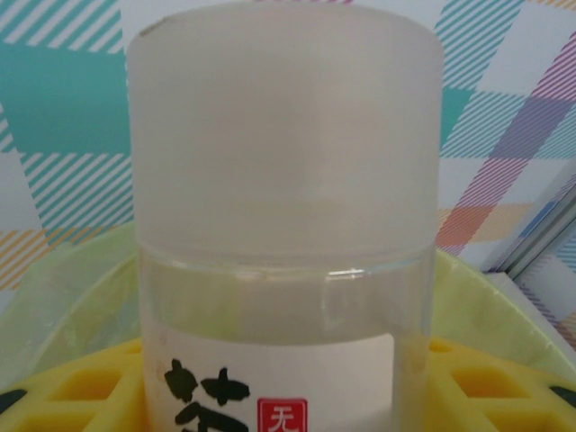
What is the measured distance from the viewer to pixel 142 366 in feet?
0.231

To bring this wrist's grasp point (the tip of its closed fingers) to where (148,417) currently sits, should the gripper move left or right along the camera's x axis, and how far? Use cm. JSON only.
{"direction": "left", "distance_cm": 2.6}

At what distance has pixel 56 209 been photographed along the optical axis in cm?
33.2

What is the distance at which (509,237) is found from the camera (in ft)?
2.121

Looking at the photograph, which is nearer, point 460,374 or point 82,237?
point 460,374

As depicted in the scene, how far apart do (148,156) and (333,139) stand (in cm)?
3.3

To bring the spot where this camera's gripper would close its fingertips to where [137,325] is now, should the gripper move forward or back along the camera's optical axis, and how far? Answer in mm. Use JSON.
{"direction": "forward", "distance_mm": 105}

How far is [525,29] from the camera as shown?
348 millimetres

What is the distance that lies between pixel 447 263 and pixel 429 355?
171 millimetres

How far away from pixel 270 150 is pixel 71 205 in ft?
1.124

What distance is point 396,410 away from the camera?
6.1cm

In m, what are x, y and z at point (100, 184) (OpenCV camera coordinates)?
(-0.171, -0.030, 0.329)

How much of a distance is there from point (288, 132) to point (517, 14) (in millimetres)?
400

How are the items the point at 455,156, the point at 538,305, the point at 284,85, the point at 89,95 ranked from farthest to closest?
the point at 538,305 → the point at 455,156 → the point at 89,95 → the point at 284,85

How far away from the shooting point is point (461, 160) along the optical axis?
17.99 inches

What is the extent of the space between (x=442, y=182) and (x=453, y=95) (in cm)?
13.0

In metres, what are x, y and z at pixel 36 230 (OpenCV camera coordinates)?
(-0.240, 0.013, 0.341)

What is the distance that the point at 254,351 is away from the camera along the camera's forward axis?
0.053 meters

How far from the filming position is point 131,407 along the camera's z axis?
0.196ft

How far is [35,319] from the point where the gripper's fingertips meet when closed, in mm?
105

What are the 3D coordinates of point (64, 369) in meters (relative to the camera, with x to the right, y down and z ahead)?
(-0.043, 0.030, 0.069)

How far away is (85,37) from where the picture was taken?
0.246 m

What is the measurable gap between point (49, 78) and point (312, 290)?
291 mm

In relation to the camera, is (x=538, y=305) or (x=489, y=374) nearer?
(x=489, y=374)

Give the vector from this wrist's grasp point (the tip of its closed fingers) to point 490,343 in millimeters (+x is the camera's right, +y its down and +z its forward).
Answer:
(128, 43, 125)

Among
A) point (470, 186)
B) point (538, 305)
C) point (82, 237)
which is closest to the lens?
point (82, 237)

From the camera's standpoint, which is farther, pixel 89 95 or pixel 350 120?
pixel 89 95
